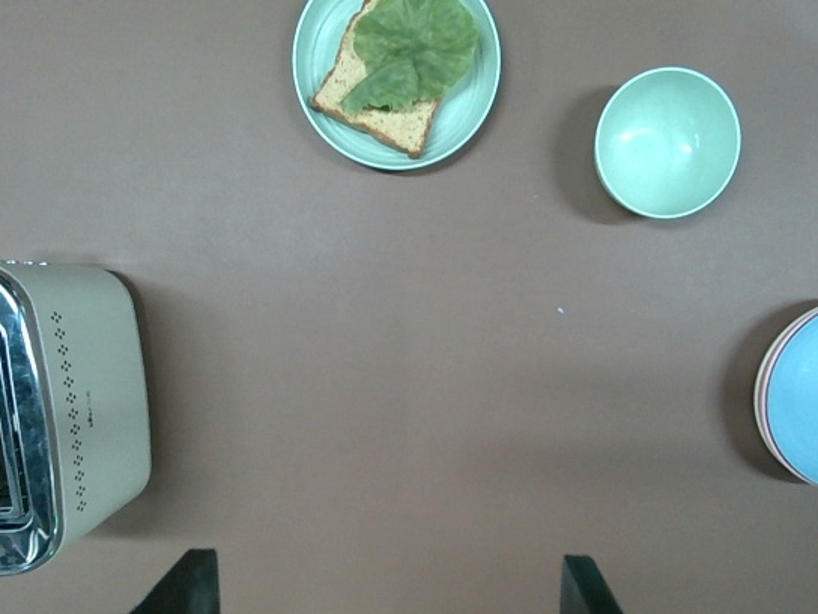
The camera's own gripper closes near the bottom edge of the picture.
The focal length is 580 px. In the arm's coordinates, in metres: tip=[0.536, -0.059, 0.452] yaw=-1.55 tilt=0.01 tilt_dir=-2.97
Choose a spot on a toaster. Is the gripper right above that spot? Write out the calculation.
Toaster: at (47, 446)
Spot straight below the gripper: (417, 383)
Error right in the image ≈ -0.284 m
Error up in the image ≈ -0.020 m
Image right, in the arm's axes = (cos(yaw), sin(yaw)) = (cos(-1.55), sin(-1.55)) = (0.021, -1.000)
Image up, in the arm's axes = (-sin(yaw), cos(yaw)) = (1.000, 0.021)
Move = error right * image right + error up * image up = -0.284 * (0.021, -1.000) + (-0.020) * (1.000, 0.021) = (-0.026, 0.284) m
New position = tip + move = (0.536, -0.059) + (-0.026, 0.284) = (0.510, 0.225) m
Length of the move = sqrt((-0.026)^2 + 0.284^2) = 0.285 m
Lined up (within 0.02 m)? 0.285 >= 0.02, so no
